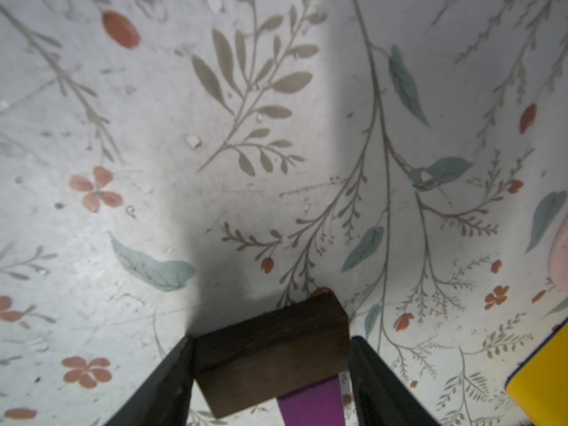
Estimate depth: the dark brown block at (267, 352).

Around 8.6 cm.

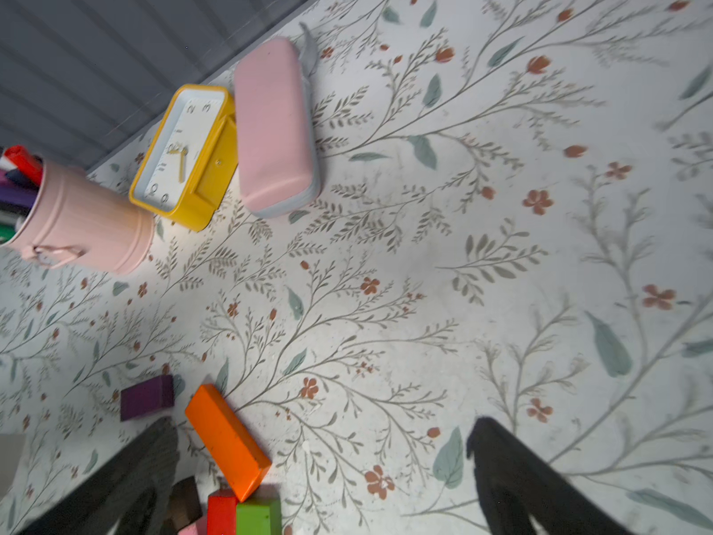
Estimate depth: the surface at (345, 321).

Around 24.4 cm.

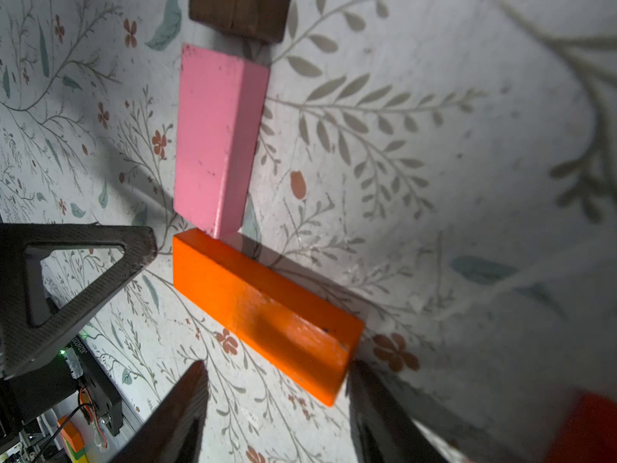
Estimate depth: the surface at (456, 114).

Around 6.7 cm.

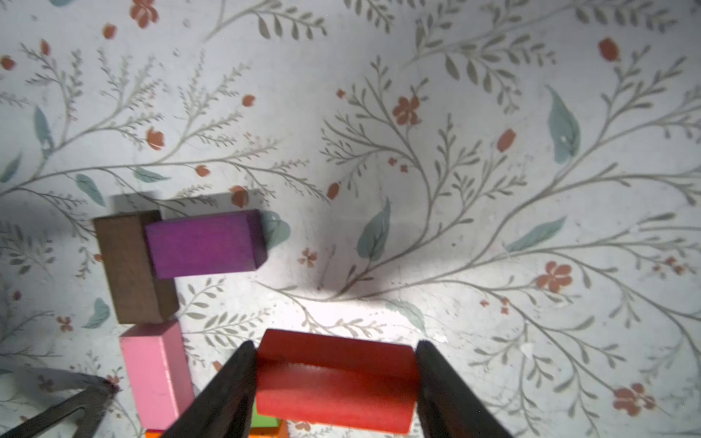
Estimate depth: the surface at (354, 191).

Around 12.8 cm.

